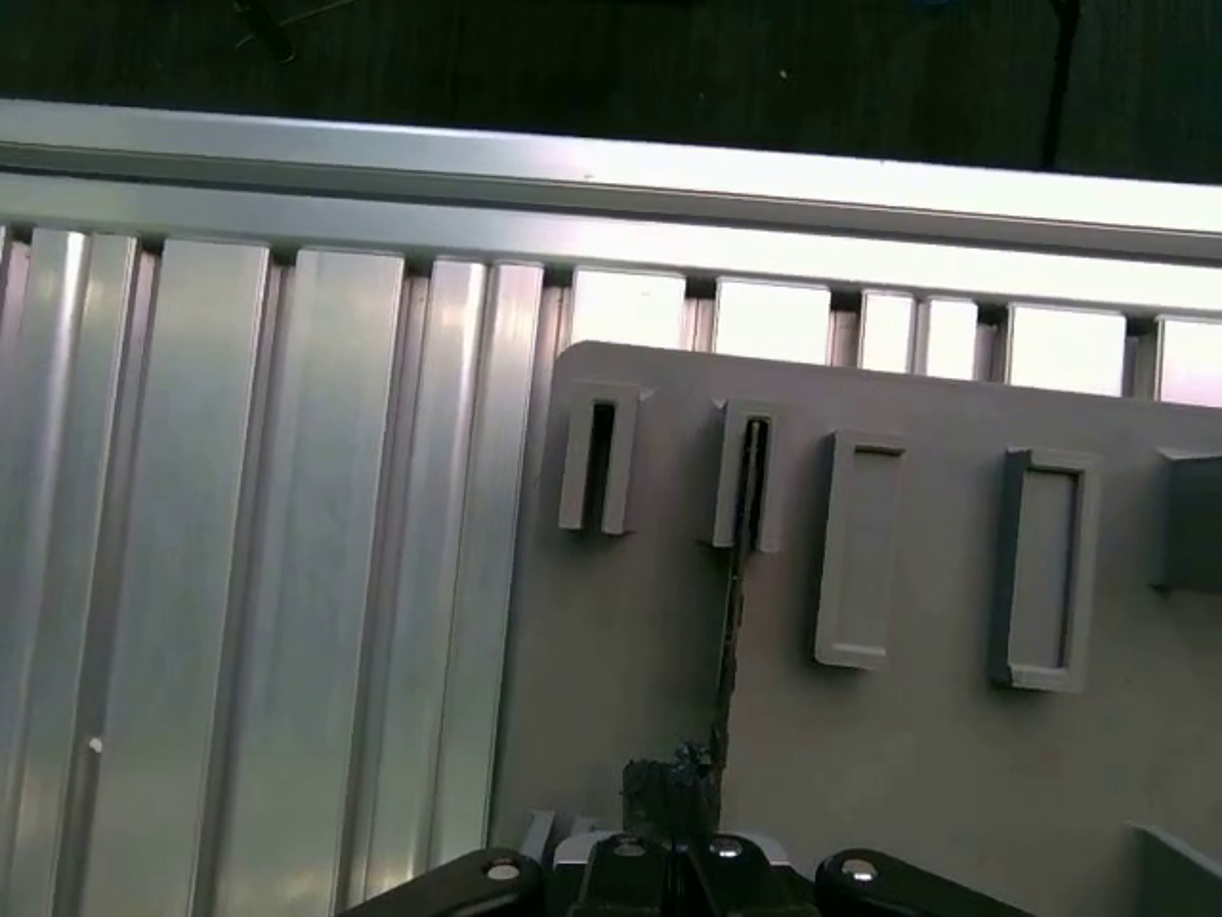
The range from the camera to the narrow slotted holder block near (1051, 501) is 18.4 cm.
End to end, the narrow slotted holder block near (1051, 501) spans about 5.7 cm.
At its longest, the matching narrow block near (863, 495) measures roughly 5.7 cm.
